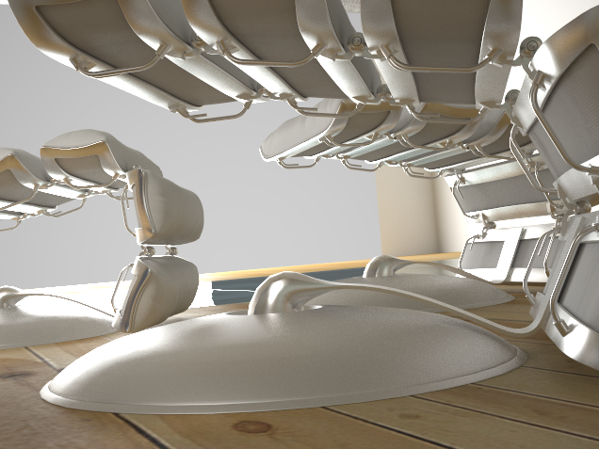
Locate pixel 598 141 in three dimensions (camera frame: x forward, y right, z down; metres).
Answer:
(0.73, 0.25, -0.07)

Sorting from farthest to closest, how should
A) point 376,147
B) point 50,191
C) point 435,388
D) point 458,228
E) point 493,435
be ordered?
point 458,228 > point 376,147 > point 50,191 > point 435,388 > point 493,435

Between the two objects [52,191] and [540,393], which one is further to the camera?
[52,191]

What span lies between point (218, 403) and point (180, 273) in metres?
1.00

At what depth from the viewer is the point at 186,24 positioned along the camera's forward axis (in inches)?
34.0

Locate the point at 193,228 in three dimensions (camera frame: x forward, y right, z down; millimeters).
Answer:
(1794, -229, 8)

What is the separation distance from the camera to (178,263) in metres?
1.81

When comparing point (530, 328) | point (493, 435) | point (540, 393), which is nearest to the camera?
point (493, 435)

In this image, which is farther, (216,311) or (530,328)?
(216,311)

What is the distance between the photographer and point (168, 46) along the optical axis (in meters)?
0.83

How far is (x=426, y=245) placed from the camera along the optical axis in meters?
8.56

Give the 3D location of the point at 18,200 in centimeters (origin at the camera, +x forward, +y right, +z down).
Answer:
(167, -58, -5)

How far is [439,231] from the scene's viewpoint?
8.59 meters

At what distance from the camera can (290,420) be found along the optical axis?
658 millimetres

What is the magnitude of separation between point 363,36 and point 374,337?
29cm

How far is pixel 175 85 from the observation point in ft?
3.42

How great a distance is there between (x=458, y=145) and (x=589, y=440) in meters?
1.23

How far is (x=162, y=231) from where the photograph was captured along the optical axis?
1.46 meters

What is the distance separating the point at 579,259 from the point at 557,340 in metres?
0.13

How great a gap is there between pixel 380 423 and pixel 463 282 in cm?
110

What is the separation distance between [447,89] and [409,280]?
28.1 inches

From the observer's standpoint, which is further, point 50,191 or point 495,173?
point 495,173

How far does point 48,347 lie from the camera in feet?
4.69
